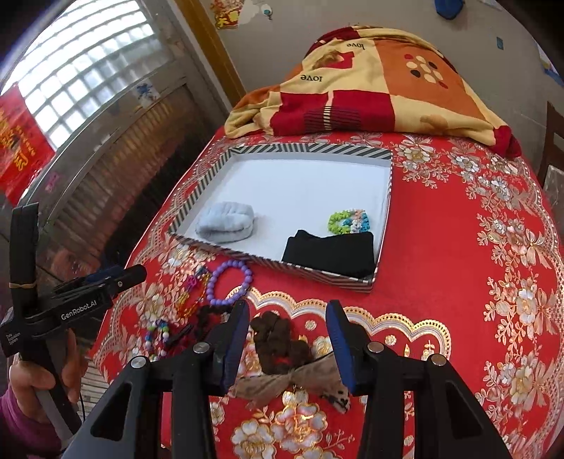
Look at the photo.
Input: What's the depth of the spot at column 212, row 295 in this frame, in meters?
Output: Approximately 0.280 m
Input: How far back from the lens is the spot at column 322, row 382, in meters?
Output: Approximately 0.170 m
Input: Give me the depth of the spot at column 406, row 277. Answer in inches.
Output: Approximately 8.7 in
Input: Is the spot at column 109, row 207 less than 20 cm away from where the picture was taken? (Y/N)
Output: N
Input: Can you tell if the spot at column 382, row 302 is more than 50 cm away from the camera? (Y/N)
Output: N
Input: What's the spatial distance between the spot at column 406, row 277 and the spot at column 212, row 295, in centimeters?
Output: Approximately 24.9 cm
